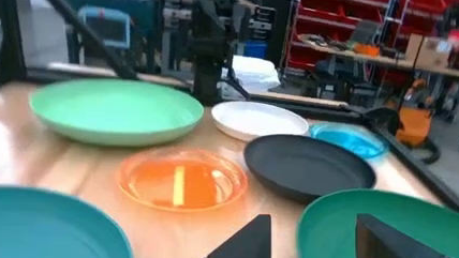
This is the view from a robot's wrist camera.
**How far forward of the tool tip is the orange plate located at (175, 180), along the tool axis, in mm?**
312

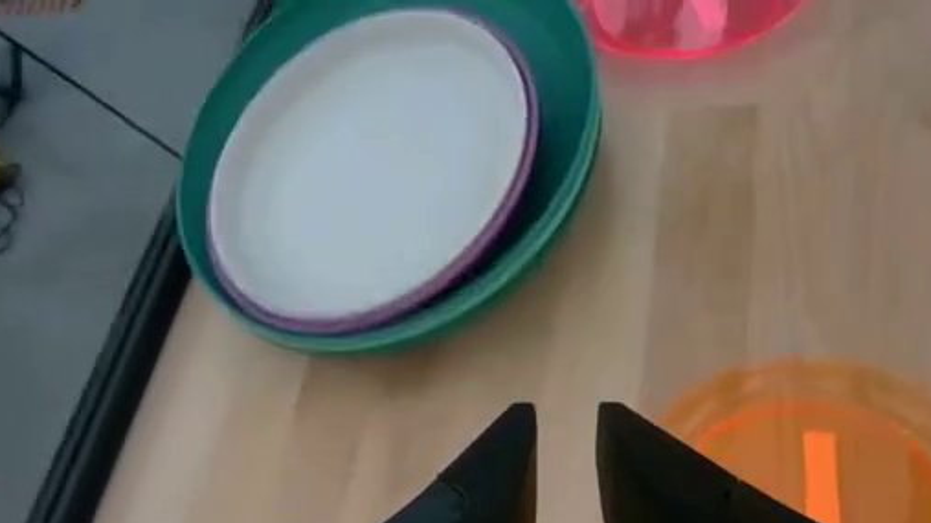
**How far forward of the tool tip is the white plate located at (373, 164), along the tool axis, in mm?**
246

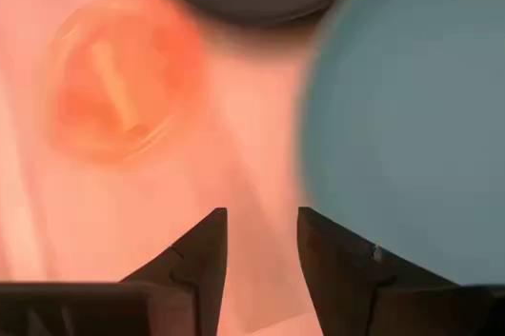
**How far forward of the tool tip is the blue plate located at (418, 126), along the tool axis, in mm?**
106

